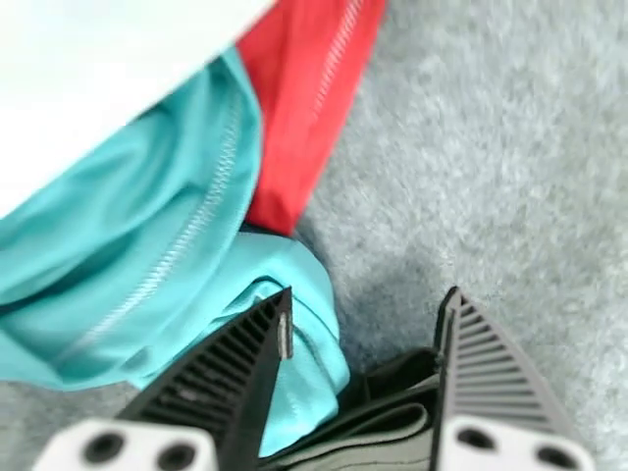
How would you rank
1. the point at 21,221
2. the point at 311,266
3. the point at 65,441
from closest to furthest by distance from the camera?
the point at 65,441 < the point at 21,221 < the point at 311,266

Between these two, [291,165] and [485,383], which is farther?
[291,165]

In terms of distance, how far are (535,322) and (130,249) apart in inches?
6.67

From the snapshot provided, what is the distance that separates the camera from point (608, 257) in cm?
19.0

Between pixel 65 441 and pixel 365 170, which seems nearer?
pixel 65 441

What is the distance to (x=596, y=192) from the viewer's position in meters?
0.181

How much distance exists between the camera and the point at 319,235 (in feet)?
0.585

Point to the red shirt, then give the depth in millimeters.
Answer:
(314, 109), 158 millimeters

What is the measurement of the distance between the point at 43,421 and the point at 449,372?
0.183m

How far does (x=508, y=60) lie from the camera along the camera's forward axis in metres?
0.164

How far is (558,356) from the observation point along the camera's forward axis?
8.01 inches

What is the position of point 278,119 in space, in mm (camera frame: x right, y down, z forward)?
(-10, -39, 155)

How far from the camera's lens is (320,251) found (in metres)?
0.180

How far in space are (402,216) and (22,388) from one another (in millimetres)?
173

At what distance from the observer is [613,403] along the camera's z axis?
21.6cm

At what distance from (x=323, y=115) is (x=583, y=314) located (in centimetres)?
14.5

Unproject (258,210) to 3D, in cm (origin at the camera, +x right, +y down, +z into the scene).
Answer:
(-1.8, -0.8, 16.9)

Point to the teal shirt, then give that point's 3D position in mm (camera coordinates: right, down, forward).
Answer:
(127, 235), at (-58, 1, 144)

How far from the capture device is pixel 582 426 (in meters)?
0.218
